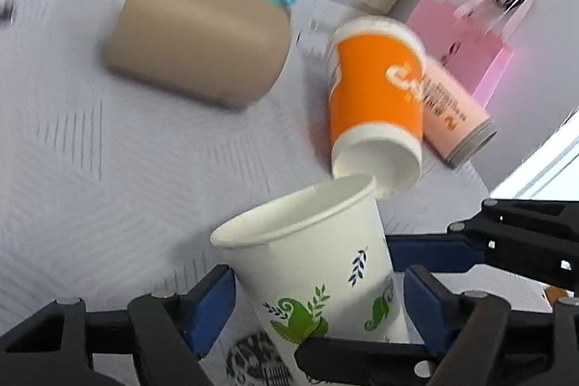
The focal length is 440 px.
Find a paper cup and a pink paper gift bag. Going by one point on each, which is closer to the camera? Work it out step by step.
Paper cup: pixel (310, 255), depth ≈ 13.1 cm
Pink paper gift bag: pixel (455, 35), depth ≈ 96.8 cm
Comparison: 13.1 < 96.8
Closer: paper cup
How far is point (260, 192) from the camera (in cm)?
24.7
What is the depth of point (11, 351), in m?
0.063
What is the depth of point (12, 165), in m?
0.167
